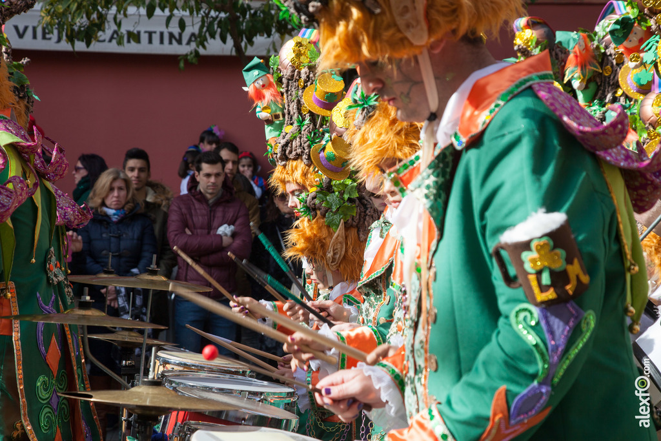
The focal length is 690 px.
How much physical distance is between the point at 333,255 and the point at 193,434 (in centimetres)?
174

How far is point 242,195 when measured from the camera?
20.6 ft

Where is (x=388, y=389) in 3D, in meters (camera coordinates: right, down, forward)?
(0.14, 0.40, 1.63)

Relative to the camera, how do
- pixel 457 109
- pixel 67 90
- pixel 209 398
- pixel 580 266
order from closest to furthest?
pixel 580 266, pixel 457 109, pixel 209 398, pixel 67 90

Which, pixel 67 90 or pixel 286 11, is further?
pixel 67 90

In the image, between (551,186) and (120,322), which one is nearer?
(551,186)

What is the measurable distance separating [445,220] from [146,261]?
459cm

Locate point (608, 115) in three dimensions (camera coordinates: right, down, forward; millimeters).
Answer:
(787, -296, 1959)

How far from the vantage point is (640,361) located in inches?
101

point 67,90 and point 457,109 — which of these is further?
point 67,90

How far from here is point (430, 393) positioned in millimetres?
1465

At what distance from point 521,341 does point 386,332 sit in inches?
48.0

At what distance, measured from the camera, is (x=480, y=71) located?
1481mm

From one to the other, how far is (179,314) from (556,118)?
470 cm

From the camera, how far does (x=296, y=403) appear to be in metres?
3.17

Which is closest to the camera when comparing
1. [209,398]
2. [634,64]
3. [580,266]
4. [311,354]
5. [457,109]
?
[580,266]

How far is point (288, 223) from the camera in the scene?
19.7ft

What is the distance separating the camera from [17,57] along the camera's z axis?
827 centimetres

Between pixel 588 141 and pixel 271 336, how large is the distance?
2.73 ft

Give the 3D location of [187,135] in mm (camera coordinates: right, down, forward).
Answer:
(-1730, -1031, 8375)

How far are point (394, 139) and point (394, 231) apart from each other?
1.25ft

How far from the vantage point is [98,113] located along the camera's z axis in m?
8.39

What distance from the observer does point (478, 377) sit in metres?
1.28
